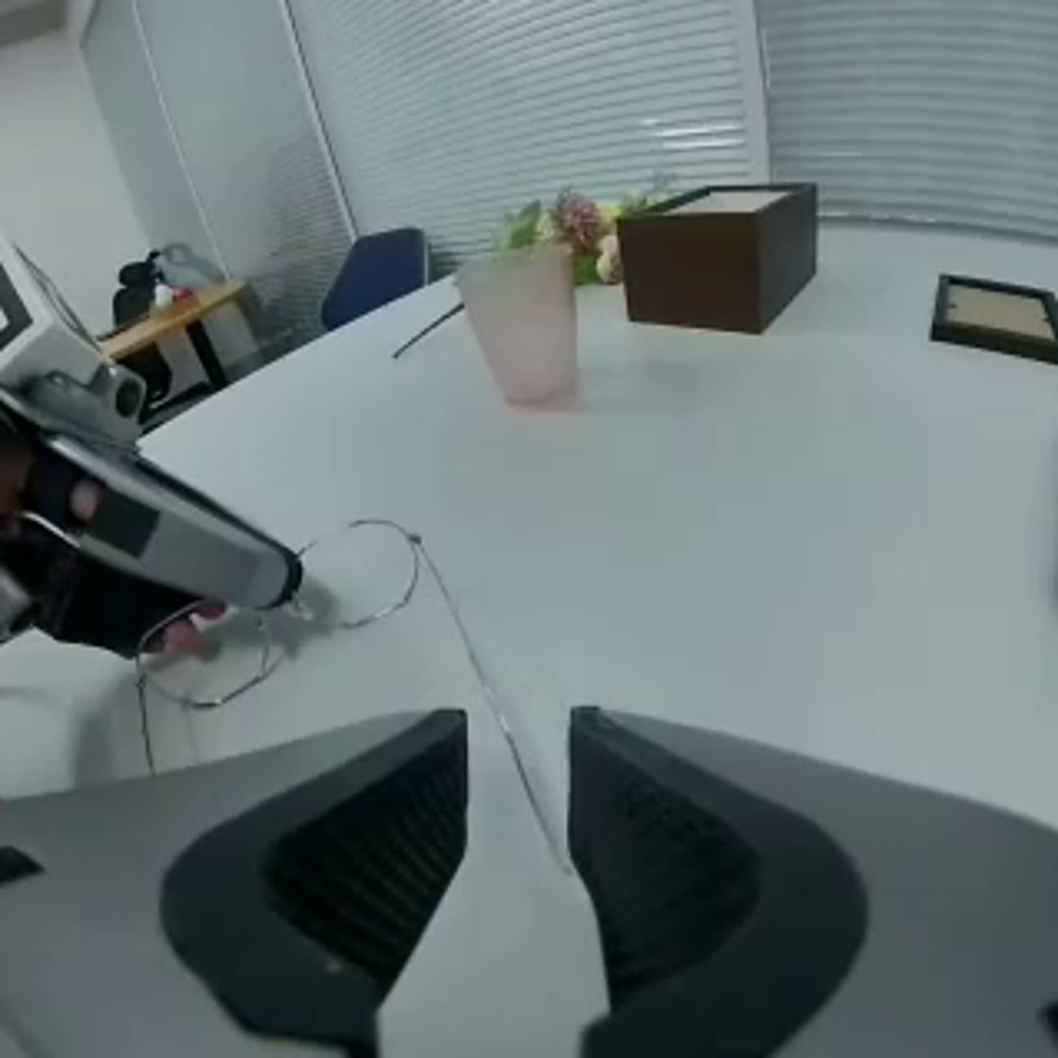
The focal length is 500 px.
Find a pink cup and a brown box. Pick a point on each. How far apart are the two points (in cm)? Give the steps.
Pink cup: at (525, 330), depth ≈ 31.2 cm
Brown box: at (718, 253), depth ≈ 35.9 cm
Difference across the image ≈ 17.1 cm
Depth difference = 35.9 − 31.2 = 4.7 cm
Total distance = √(difference across the image² + depth difference²) = √(17.1² + 4.7²) = 17.7 cm
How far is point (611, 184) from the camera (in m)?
0.84
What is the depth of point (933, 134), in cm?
49.8
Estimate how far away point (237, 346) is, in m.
2.50
